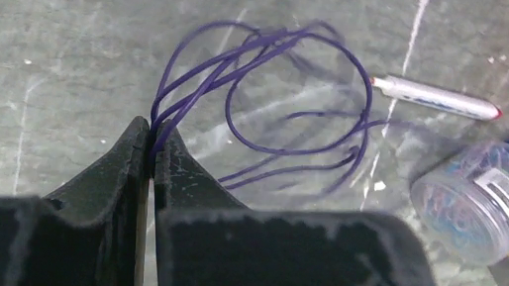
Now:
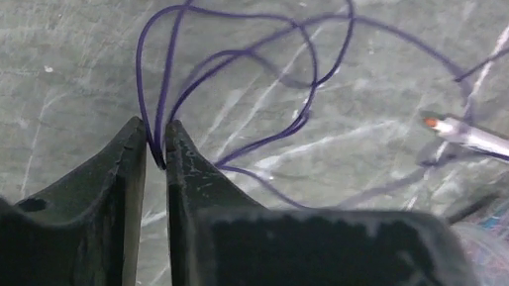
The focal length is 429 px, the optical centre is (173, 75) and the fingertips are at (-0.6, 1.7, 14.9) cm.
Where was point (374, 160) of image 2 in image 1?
[326, 121]
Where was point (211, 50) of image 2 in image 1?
[153, 36]
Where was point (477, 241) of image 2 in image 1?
[443, 186]
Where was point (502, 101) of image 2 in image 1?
[441, 58]
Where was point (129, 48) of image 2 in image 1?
[87, 40]
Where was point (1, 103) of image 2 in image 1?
out of view
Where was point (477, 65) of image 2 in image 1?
[405, 28]
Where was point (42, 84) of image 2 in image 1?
[24, 74]
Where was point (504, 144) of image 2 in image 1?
[456, 98]
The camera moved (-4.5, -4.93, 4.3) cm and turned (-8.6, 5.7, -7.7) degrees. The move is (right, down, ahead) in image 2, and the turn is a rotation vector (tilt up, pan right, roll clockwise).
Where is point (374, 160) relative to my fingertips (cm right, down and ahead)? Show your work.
Match in image 1: (326, 121)
Lens distortion: small
With the camera's turn undone = (326, 121) rotated by (8.6, -5.7, 7.7) degrees = (276, 73)
Parallax in x = 276 - 374 = -98 px
Pixels from centre = 276 - 173 = 103 px
Depth = (focal length * move right - pixels from centre * move ahead) / parallax = (429 * (-4.5) - 103 * 4.3) / (-98) = (-1930.5 - 442.9) / (-98) = -2373.4 / (-98) = 24.2 cm
Right of the camera ≈ 11.5 cm
Down from the camera ≈ 4.8 cm
From the fingertips = (right, down, depth) - fingertips = (11.5, 4.8, 24.2) - (-0.6, 1.7, 14.9) = (12.1, 3.1, 9.3) cm
Would closing now pinch that exact spot? no
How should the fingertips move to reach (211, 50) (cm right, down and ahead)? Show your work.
Match in image 1: (153, 36)
Lens distortion: small
With the camera's turn undone = (153, 36) rotated by (8.6, -5.7, 7.7) degrees = (119, -36)
Parallax in x = 119 - 211 = -92 px
Pixels from centre = 119 - 173 = -54 px
Depth = (focal length * move right - pixels from centre * move ahead) / parallax = (429 * (-4.5) - (-54) * 4.3) / (-92) = (-1930.5 - (-232.2)) / (-92) = -1698.3 / (-92) = 18.5 cm
Right of the camera = (x - centre x) * depth / focal length = (211 - 173) * 18.5 / 429 = 1.6 cm
Down from the camera = (y - centre y) * depth / focal length = (50 - 75) * 18.5 / 429 = -1.1 cm
From the fingertips = (right, down, depth) - fingertips = (1.6, -1.1, 18.5) - (-0.6, 1.7, 14.9) = (2.2, -2.8, 3.6) cm
Would closing now pinch that exact spot? no
